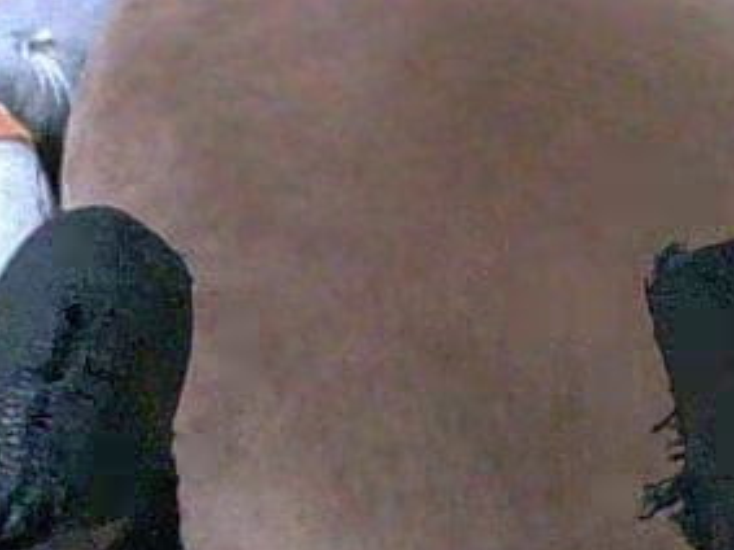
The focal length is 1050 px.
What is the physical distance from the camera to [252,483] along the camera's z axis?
0.400 metres

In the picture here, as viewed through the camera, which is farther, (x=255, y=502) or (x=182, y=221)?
(x=182, y=221)

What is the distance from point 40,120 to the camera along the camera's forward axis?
0.669 meters

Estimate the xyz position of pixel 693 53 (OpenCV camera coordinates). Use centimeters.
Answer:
(18.7, -12.7, 59.4)

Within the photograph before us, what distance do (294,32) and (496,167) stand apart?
16.1 cm

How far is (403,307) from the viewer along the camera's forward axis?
438 millimetres

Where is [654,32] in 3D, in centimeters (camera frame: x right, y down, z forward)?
(16.9, -14.2, 60.9)

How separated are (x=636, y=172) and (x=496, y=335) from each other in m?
0.129

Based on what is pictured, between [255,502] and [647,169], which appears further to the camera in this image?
[647,169]

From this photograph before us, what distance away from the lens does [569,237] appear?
46.4 cm

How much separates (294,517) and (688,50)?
1.192 feet

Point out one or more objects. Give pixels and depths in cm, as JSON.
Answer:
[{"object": "seat cushion", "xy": [551, 343], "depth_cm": 42.4}]

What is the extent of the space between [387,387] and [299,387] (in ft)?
0.115

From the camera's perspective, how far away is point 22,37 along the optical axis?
719 millimetres

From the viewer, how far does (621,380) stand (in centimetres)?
41.3

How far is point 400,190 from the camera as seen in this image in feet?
1.595

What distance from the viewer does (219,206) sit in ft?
1.621
